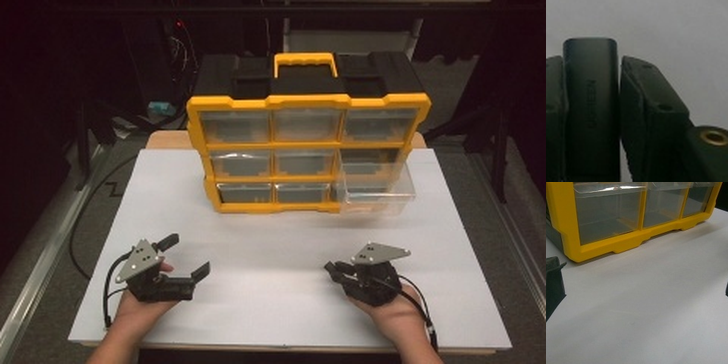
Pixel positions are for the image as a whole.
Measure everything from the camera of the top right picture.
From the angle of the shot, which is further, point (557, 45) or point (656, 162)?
point (557, 45)

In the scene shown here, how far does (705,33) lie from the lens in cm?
16.5

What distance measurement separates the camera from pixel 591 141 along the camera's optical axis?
0.301ft

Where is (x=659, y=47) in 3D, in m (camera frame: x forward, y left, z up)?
(0.158, -0.009, 0.020)

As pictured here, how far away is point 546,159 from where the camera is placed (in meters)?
0.07

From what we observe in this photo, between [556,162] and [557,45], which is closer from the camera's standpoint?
[556,162]

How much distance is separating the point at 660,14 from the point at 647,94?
9.3 centimetres

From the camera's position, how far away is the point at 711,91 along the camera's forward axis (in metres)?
0.15

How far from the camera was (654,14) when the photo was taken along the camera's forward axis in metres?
0.17

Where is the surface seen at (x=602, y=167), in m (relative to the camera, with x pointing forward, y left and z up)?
(0.090, 0.009, -0.020)

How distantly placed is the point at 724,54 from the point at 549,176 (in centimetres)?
10.7

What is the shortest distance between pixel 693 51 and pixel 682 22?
1.7cm

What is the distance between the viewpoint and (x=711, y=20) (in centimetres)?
16.8

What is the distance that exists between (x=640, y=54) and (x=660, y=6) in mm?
31

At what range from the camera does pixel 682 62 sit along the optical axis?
155mm

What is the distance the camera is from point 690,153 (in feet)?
0.23

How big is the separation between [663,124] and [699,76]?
8.0cm

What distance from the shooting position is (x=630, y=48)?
0.15m

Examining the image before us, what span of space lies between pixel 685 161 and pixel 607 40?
0.164 feet

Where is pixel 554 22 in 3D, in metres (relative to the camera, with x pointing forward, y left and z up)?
(0.157, 0.040, 0.033)
